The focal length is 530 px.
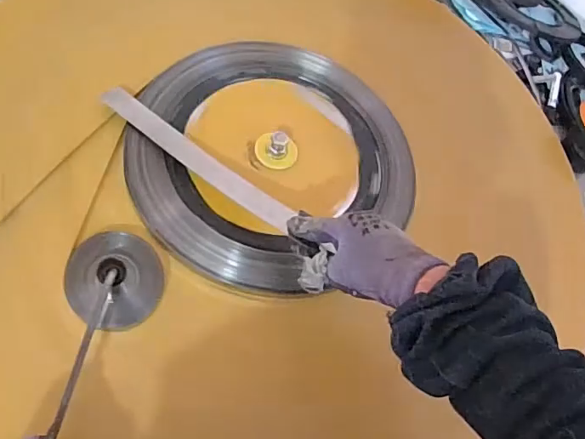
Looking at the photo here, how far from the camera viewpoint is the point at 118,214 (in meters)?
0.55

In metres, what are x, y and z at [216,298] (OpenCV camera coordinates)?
(-0.080, 0.084, 0.549)

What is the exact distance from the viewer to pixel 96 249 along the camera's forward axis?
20.08 inches

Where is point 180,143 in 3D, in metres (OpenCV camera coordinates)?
(-0.124, -0.087, 0.578)

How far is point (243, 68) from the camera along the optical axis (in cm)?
66.3

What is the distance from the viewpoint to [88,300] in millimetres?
502

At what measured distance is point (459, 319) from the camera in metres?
0.36

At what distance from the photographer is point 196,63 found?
631 mm

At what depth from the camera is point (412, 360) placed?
0.38 m

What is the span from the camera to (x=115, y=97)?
24.00 inches

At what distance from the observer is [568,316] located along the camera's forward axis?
63.3cm

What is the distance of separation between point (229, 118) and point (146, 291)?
242 millimetres

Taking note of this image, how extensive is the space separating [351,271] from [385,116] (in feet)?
0.96

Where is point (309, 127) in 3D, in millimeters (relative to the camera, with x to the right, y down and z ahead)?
(22, -114, 647)

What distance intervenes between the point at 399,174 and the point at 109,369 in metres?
0.41

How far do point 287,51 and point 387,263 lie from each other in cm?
34.2
